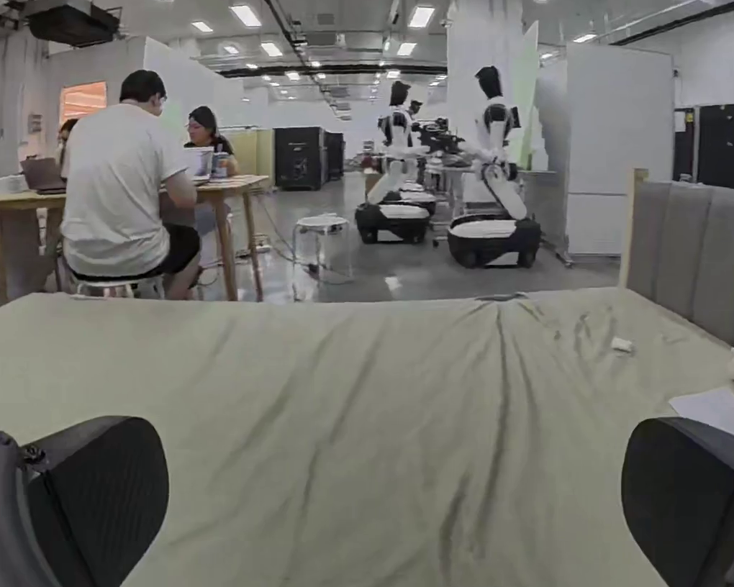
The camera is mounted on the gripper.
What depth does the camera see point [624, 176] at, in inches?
That's 107.6 in.
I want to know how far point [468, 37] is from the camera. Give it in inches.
The depth is 197.9 in.
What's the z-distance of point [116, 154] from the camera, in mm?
Approximately 1232 mm.
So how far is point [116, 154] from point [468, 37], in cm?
That's roughly 552.4 cm.
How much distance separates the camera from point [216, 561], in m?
Close to 0.384 m.
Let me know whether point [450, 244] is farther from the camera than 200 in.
nope
